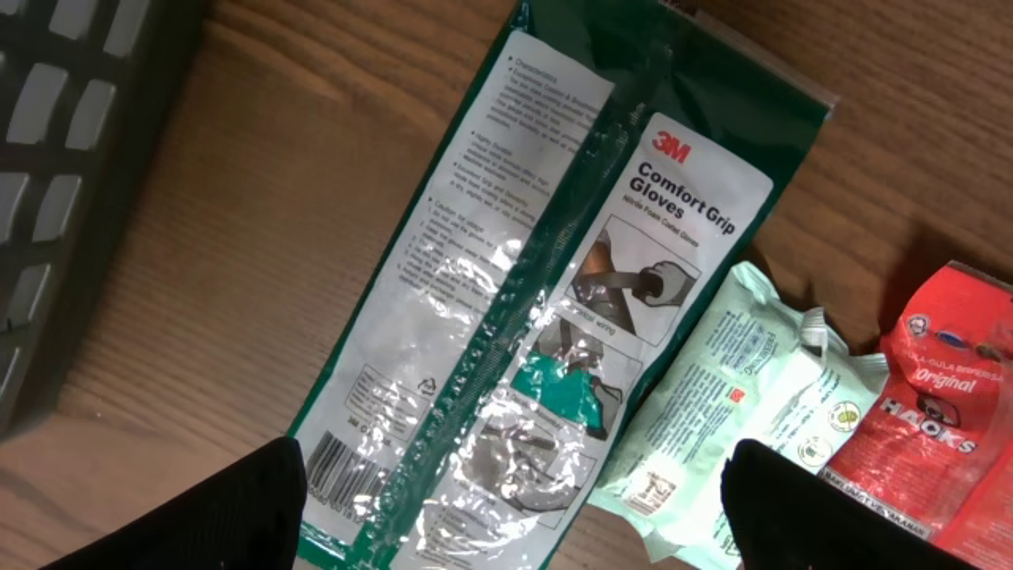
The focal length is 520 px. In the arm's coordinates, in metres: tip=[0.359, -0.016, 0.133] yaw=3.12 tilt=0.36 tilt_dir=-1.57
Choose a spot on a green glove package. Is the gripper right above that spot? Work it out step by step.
Green glove package: at (627, 141)
Going straight down, the gripper lands at: (511, 335)
Error right in the picture ≈ 0.047 m
Error up in the picture ≈ 0.081 m
Picture right, in the arm's axes = (cos(yaw), sin(yaw)) = (cos(3.12), sin(3.12)) = (-1.000, 0.022)
Picture up, in the arm's axes = (-sin(yaw), cos(yaw)) = (-0.022, -1.000)
Move = error right × picture right + error up × picture up = 0.047 × (-1.000, 0.022) + 0.081 × (-0.022, -1.000) = (-0.049, -0.080) m
New position = tip + move = (0.359, -0.016) + (-0.049, -0.080) = (0.310, -0.096) m
Distance to move = √((-0.049)² + (-0.080)²) = 0.094 m
Lined up (within 0.02 m)? 0.094 ≥ 0.02, so no
